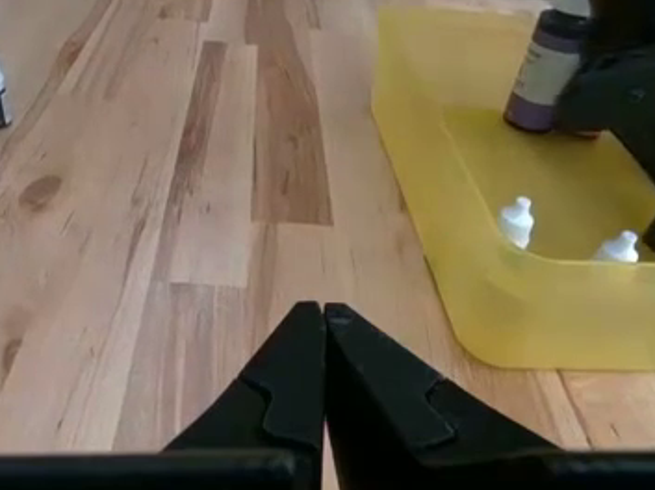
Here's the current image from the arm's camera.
Laterally, the purple bottle lies away from the gripper tips by 18 centimeters right.
Laterally, the yellow tray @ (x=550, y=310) lies away from the gripper tips by 10 centimeters right.
The gripper's remaining advance to be level with the purple bottle is 30 centimeters.
Seen from the hand camera, aiming at the purple bottle calls for a shift up.
